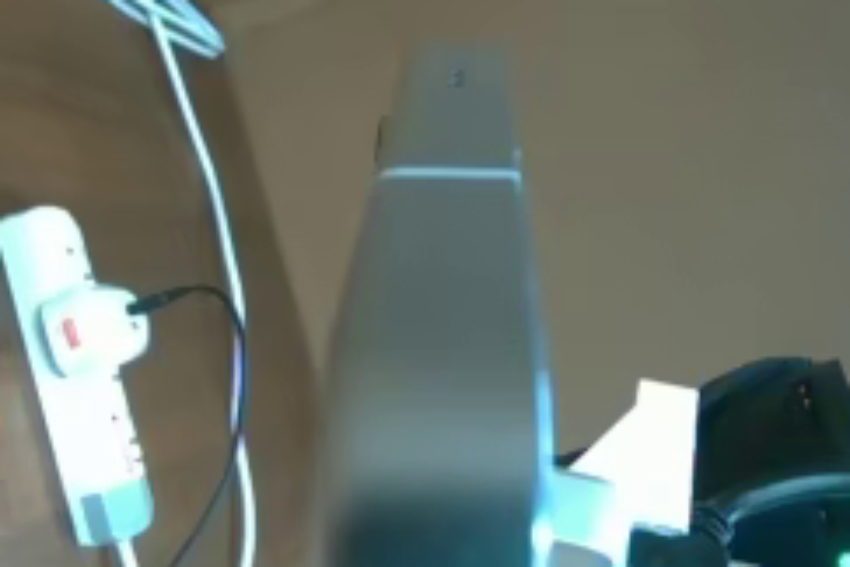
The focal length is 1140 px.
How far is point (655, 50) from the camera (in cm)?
98.0
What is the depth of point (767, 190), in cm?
95.6
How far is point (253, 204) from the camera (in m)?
1.035
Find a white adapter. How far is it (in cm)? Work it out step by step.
Position in the image: (85, 337)
Edges: (54, 207), (135, 533)
Apparent size = sqrt((135 - 54)**2 + (533 - 207)**2) = 336 px
Actual size ~ 20.3 cm
Distance from the camera = focal length * actual size / apparent size = 1140 * 20.3 / 336 = 68.9 cm
